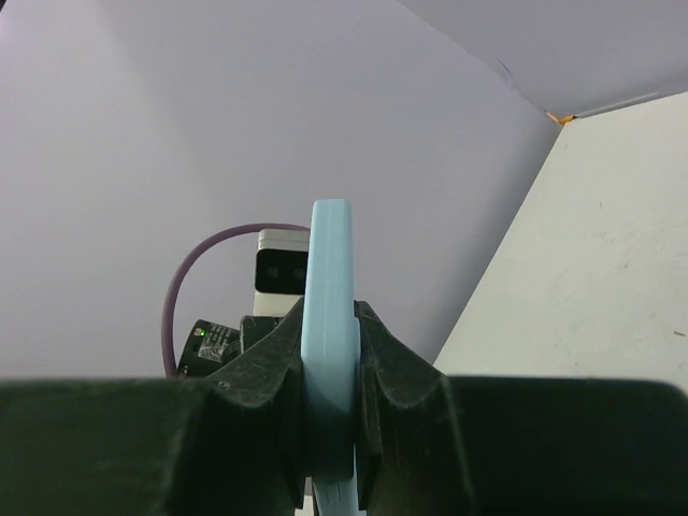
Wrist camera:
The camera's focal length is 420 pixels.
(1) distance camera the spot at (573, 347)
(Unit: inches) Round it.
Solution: 22 in
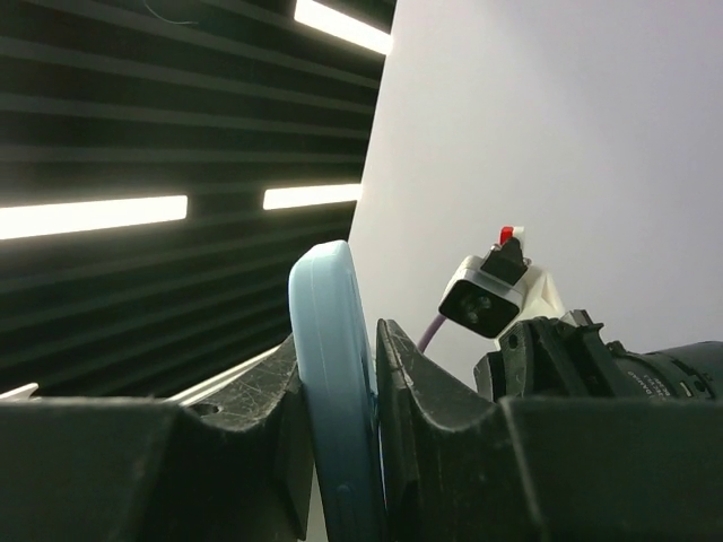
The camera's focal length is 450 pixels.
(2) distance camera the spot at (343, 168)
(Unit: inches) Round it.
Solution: 115 in
